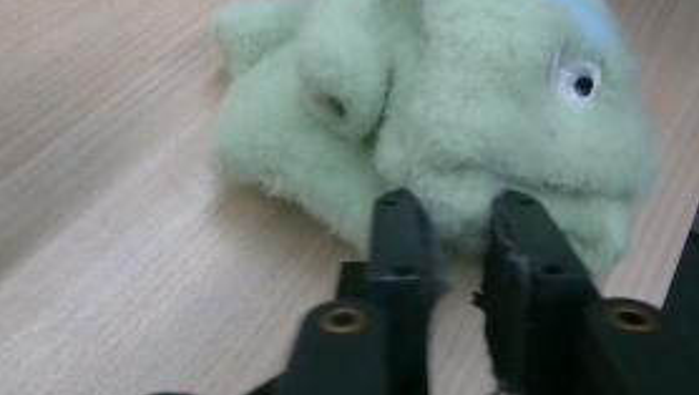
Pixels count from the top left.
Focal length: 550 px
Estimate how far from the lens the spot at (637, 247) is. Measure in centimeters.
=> approximately 14.8 cm
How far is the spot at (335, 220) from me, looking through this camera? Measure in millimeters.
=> approximately 115 mm
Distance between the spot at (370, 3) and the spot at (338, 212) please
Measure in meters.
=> approximately 0.045 m
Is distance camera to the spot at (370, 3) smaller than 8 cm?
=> nope
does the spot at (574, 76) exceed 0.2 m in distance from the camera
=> nope
